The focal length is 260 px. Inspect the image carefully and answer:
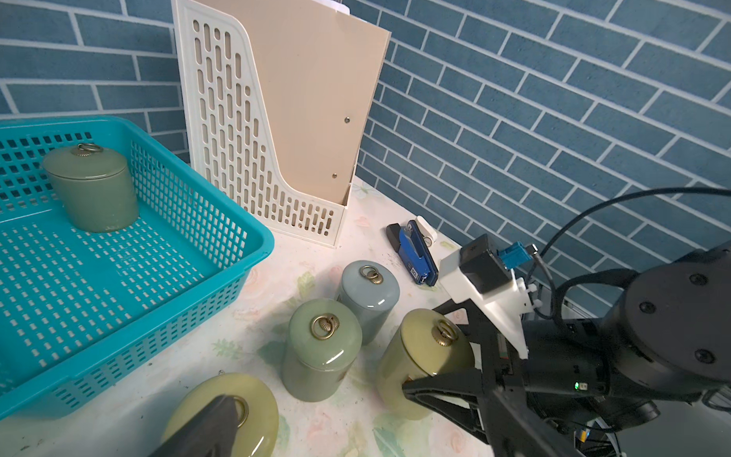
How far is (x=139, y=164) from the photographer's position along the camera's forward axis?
39.9cm

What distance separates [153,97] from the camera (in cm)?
47.6

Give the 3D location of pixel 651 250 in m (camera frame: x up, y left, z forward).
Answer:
(-0.039, -0.535, 0.501)

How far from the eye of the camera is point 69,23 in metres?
0.363

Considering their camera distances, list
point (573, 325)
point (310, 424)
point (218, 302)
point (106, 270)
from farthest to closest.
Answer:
point (106, 270), point (218, 302), point (310, 424), point (573, 325)

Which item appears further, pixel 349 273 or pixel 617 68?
pixel 617 68

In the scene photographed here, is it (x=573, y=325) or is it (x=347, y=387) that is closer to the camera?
(x=573, y=325)

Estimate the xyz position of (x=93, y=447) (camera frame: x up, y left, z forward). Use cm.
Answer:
(-17.9, 23.9, 21.3)

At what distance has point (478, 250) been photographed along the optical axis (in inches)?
7.90

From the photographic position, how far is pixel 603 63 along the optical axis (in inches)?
18.12

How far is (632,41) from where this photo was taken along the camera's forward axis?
1.424 feet

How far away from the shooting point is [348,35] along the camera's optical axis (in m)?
0.350

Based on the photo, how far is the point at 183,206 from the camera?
1.231 ft

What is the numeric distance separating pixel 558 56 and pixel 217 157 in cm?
60.0

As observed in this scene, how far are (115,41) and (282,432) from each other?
562 mm

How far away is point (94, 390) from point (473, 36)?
0.745 meters

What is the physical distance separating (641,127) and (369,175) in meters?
0.555

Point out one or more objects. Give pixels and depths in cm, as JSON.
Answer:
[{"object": "yellow-green tea canister", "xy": [421, 353], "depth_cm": 24.8}]
